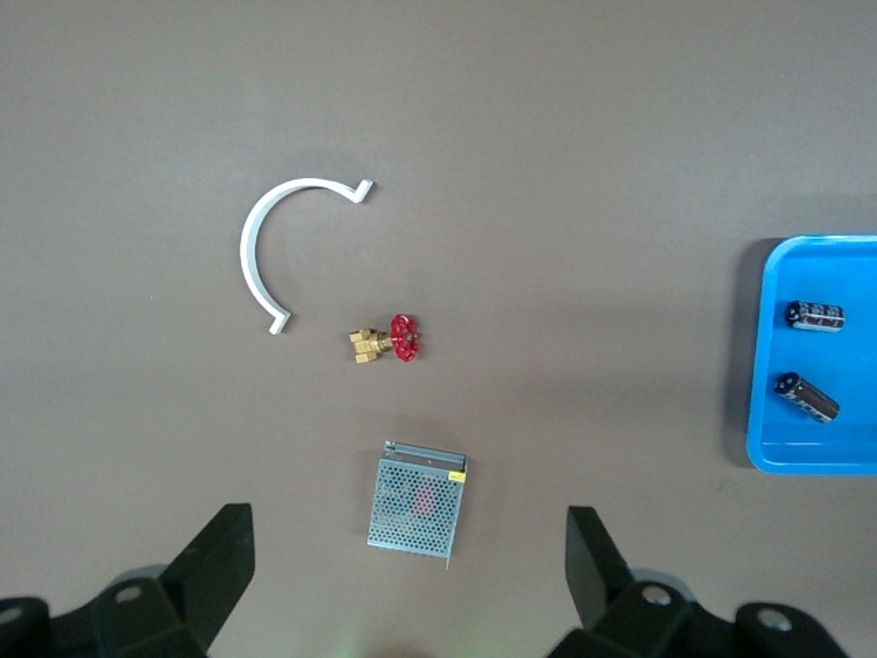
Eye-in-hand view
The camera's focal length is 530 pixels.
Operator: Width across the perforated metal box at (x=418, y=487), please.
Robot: 10.0 cm
